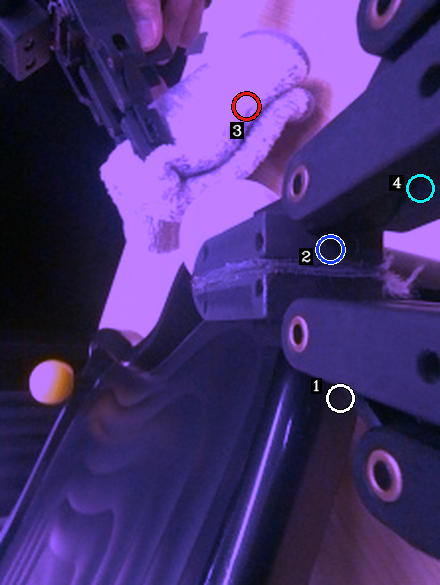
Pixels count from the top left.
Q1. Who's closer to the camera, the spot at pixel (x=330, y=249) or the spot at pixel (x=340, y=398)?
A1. The spot at pixel (x=330, y=249), it seems.

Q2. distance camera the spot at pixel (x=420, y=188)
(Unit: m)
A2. The depth is 0.066 m.

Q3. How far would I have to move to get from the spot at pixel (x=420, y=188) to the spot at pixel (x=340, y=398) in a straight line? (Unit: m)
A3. Looks like 0.069 m.

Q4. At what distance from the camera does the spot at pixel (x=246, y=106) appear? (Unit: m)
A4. 0.268 m.

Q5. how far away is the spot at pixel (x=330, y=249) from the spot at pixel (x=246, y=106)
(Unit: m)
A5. Around 0.210 m.

